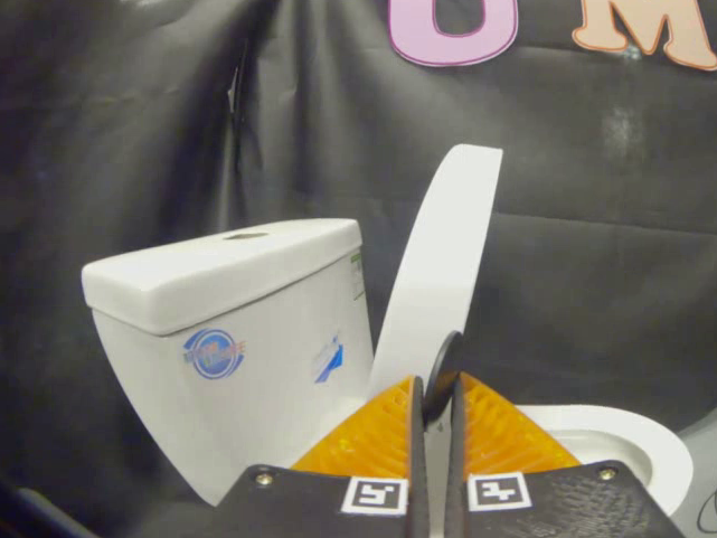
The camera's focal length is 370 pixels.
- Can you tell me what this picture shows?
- A gripper with two fingers is in front of a white toilet with its lid raised, against a dark sheet backdrop.
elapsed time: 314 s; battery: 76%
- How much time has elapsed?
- 314 s.
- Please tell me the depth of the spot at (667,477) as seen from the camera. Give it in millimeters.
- 256mm
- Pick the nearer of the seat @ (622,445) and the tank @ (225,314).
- the tank
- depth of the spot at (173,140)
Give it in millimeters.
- 529mm
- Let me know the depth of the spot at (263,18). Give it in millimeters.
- 637mm
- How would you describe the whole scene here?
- A white toilet with stickers on its tank stands before a wrinkled black sheet, its lid tilted upright. Parts of large pastel letters show along the top edge. At the bottom, a black and orange gripper with two square printed markers reaches into view, with a dark, thin rounded piece between its fingers.
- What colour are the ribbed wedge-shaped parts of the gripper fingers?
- Orange.
